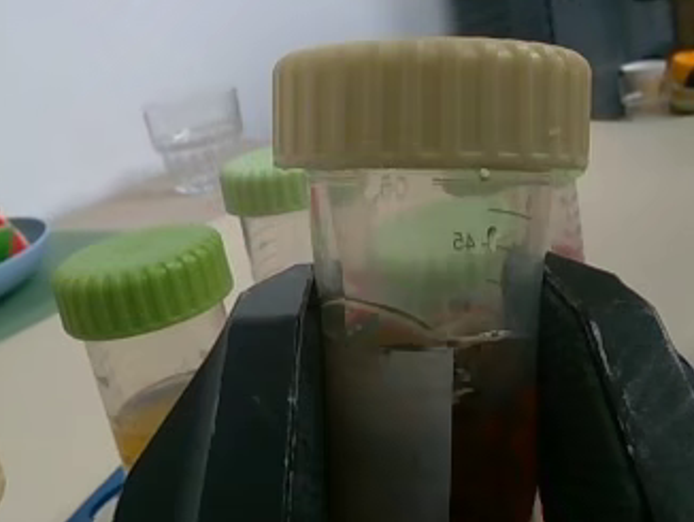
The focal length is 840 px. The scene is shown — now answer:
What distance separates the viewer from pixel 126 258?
0.168 m

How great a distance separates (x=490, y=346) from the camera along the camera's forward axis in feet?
0.262

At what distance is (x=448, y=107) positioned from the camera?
0.243 ft

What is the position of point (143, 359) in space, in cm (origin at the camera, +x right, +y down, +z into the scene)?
(-4.0, 1.9, 16.6)

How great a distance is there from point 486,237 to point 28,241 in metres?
0.545

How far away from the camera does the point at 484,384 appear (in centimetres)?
8.0

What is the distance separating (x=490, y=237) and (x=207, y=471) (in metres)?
0.033

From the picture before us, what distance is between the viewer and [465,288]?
78 millimetres

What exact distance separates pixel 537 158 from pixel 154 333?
10.5 cm

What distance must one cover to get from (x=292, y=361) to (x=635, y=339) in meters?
0.030

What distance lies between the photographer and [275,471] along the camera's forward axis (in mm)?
64

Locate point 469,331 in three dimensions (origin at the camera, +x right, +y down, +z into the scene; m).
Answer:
(0.011, 0.007, 0.079)

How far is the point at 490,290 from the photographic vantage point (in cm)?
7.9

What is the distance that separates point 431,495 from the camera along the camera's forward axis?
81 mm

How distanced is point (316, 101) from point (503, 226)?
0.069ft

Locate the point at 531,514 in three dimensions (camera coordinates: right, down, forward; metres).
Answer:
(0.018, 0.025, 0.085)

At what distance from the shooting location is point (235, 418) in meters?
0.069
